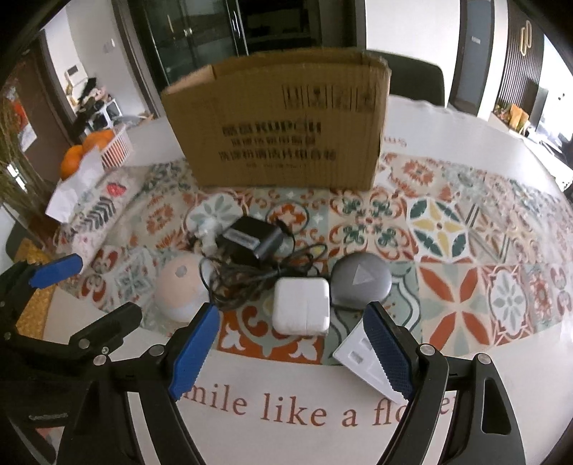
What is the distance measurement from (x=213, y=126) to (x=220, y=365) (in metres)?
0.236

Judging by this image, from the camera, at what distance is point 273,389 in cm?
15.6

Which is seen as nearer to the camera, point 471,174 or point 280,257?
point 280,257

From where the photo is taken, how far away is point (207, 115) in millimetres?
188

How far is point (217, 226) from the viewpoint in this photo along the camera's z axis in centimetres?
23.5

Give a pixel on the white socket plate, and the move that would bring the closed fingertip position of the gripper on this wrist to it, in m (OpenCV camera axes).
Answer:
(358, 358), offset (0.052, 0.049, 0.019)

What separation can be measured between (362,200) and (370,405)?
8.60 inches

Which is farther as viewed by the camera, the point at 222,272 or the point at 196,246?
the point at 196,246

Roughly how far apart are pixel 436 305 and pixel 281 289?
0.492ft

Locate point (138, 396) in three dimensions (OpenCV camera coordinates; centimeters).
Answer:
(-16.2, 16.0, 15.2)

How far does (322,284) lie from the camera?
17.2 cm

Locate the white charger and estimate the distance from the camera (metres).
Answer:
[302, 304], 0.164 metres

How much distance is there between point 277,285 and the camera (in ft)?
0.577

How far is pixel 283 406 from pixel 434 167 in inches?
14.47

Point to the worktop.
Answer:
(466, 118)

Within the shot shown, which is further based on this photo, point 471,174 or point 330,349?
point 471,174

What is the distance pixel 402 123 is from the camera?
0.353 meters

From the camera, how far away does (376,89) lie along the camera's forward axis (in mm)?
143

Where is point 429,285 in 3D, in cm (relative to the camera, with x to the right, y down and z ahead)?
(13.9, 3.9, 18.6)

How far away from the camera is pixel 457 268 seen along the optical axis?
7.45 inches
